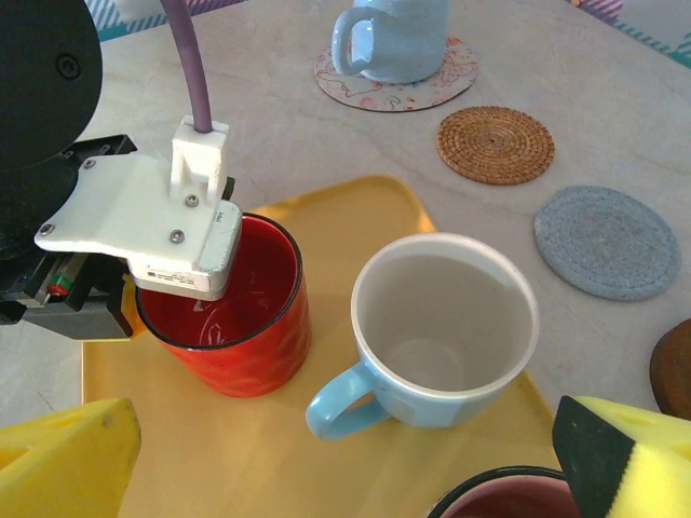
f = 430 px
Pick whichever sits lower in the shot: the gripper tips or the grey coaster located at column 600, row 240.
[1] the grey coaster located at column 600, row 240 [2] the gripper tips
2
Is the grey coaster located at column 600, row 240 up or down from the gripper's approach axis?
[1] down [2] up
1
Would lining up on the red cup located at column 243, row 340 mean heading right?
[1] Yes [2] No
2
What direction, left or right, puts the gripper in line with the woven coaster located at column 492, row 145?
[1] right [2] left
1
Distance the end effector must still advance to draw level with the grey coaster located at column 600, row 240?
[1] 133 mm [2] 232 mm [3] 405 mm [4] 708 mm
2
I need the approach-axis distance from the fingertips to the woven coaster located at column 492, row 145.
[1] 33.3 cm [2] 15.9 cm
1
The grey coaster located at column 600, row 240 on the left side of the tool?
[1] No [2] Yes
1
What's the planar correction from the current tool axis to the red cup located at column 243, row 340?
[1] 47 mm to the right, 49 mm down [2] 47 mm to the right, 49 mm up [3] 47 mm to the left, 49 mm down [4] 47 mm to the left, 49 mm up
3
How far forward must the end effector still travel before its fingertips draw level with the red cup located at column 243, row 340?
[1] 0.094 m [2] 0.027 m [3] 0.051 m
1
